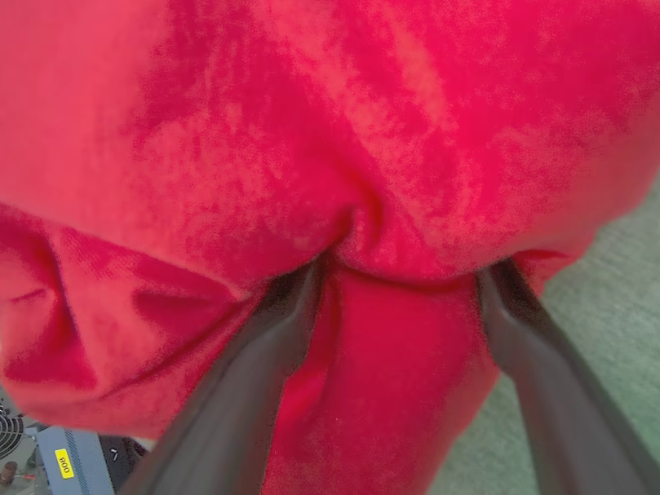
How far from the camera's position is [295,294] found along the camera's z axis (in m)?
0.089

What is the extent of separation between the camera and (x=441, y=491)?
0.337 ft

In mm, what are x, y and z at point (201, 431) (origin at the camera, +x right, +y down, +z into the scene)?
(-19, 28, 65)

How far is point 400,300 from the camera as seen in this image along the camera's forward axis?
0.096 metres

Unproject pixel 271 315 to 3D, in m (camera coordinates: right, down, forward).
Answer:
(-0.012, 0.014, 0.084)

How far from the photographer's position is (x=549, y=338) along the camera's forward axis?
0.229ft

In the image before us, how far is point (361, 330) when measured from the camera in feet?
0.324

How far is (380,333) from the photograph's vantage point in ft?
0.320

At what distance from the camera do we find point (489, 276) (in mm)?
84

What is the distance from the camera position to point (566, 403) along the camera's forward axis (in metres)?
0.061

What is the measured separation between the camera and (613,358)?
3.25 inches

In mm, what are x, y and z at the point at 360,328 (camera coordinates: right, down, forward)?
(8, 20, 99)

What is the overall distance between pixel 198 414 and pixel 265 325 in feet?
0.066

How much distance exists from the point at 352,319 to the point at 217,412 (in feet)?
0.132
